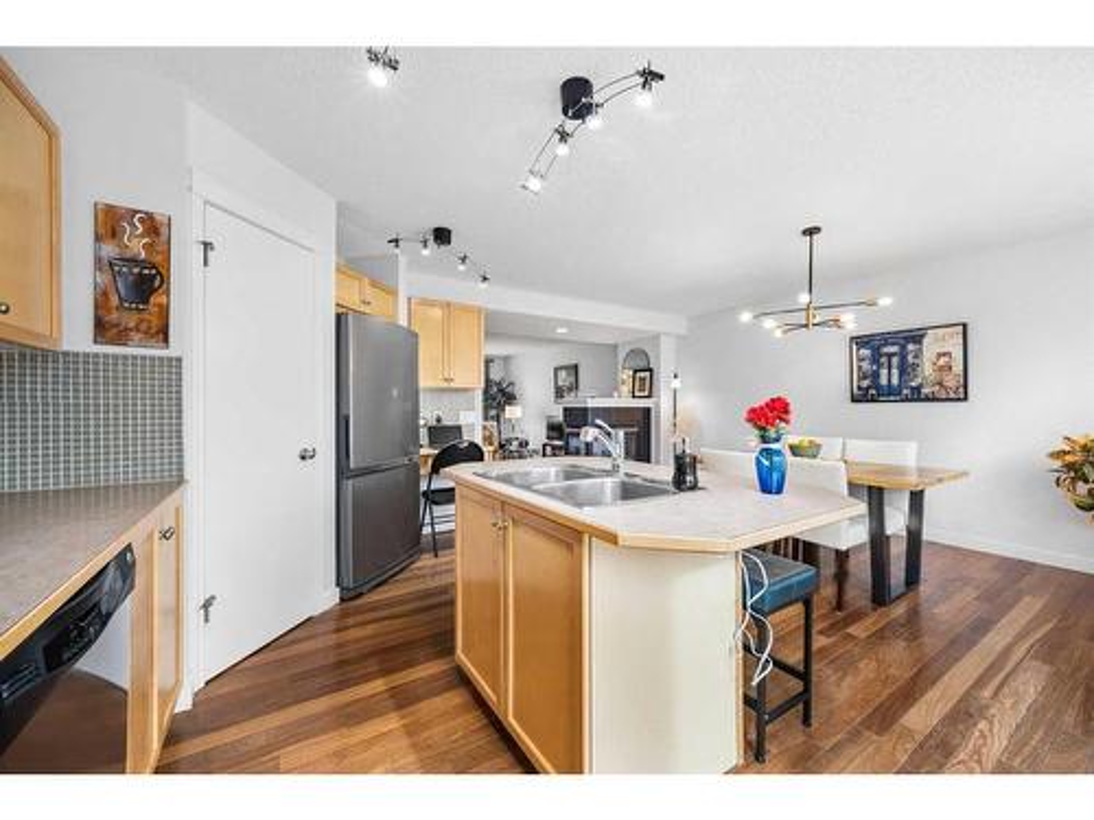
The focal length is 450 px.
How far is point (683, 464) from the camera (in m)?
1.550
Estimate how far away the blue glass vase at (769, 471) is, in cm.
146.8
